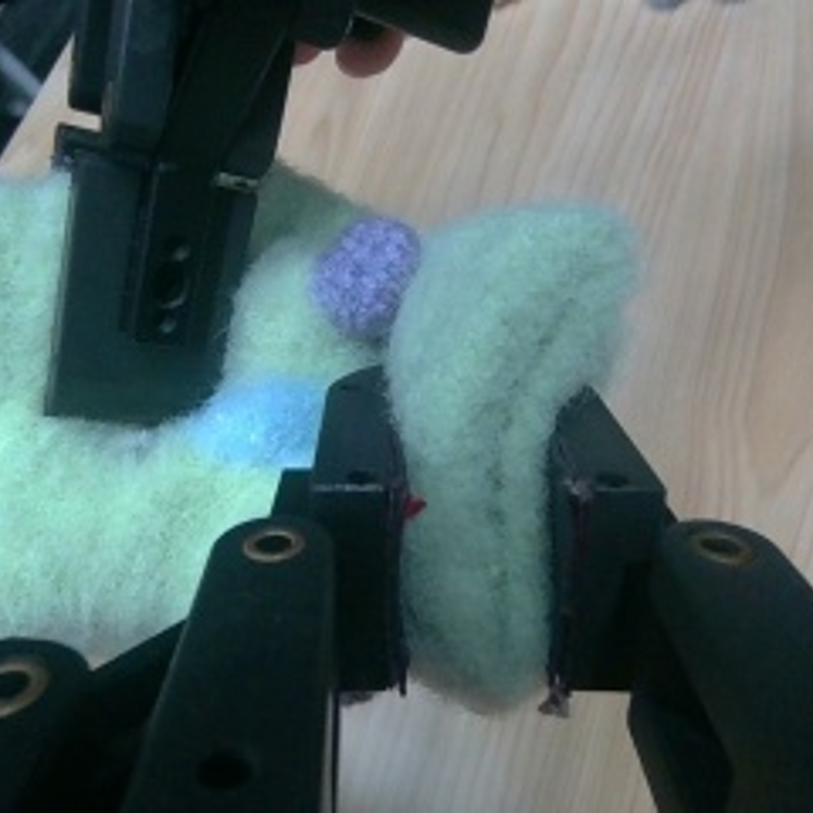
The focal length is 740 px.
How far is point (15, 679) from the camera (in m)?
0.06
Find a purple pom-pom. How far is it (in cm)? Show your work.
Position in the image: (367, 262)
Edges: (339, 330), (385, 221)
Size in pixels = √((385 - 339)² + (330 - 221)²) = 118 px
Actual size ≈ 1.7 cm
Depth = focal length · actual size / size in pixels = 740 · 1.7 / 118 = 10.7 cm
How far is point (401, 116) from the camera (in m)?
0.34
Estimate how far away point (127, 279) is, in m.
0.09
